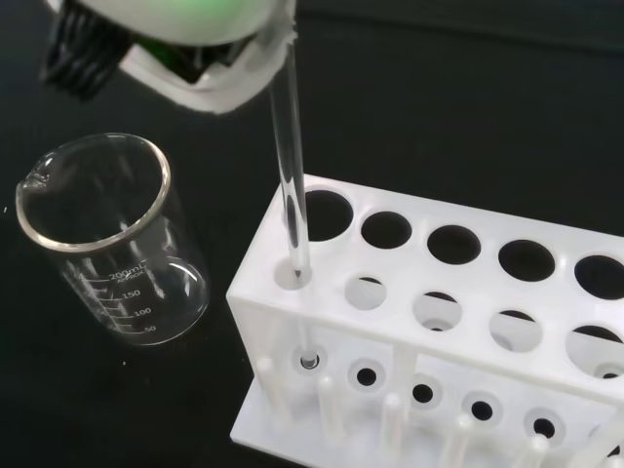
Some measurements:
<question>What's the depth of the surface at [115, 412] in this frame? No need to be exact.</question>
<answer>30 cm</answer>
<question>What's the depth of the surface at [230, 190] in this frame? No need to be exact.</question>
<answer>39 cm</answer>
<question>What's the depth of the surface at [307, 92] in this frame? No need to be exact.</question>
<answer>44 cm</answer>
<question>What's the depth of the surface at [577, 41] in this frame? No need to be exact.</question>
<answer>44 cm</answer>
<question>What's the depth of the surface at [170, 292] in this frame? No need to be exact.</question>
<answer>30 cm</answer>
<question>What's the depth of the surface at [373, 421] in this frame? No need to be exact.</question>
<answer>29 cm</answer>
